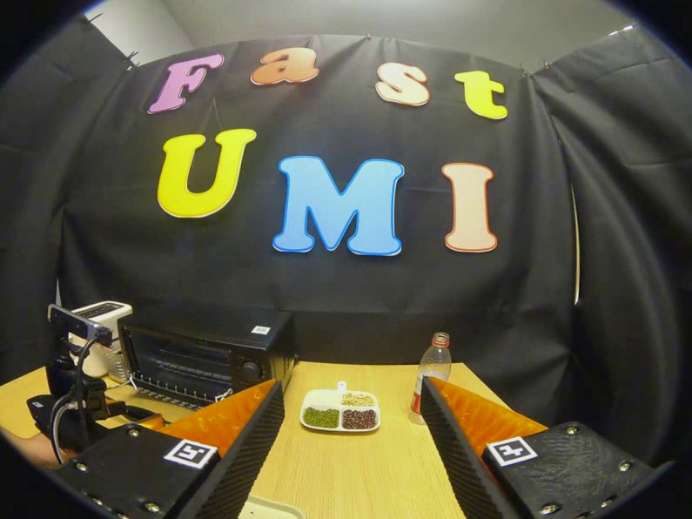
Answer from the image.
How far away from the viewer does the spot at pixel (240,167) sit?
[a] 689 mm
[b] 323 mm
a
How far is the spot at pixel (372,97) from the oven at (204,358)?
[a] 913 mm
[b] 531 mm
a
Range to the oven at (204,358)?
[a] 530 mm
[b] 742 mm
a
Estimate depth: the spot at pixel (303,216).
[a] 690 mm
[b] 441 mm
a
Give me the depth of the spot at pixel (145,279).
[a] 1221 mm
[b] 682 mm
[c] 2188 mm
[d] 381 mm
b
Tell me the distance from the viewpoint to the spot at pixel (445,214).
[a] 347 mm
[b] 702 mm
b
